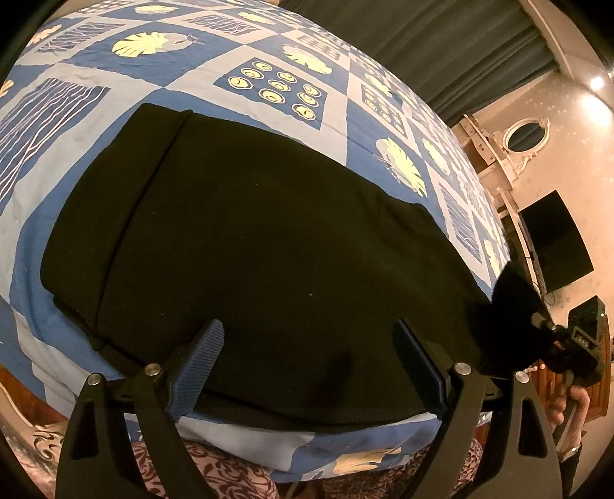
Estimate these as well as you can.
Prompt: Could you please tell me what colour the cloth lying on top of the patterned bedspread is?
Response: The cloth is black.

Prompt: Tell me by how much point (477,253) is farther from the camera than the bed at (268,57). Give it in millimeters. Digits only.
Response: 134

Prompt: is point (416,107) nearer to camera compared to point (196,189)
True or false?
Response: false

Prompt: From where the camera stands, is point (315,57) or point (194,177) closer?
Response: point (194,177)

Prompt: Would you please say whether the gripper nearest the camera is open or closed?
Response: The gripper nearest the camera is open, with its two fingers spread apart.

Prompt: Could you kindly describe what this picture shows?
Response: A wide-angle view from a gripper shows a dark cloth laid out on a bed with a blue and white patterned cover, while a second hand-held gripper holds the cloth at the right and a mirror and a dark screen appear in the background.

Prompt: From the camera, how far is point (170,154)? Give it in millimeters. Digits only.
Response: 115

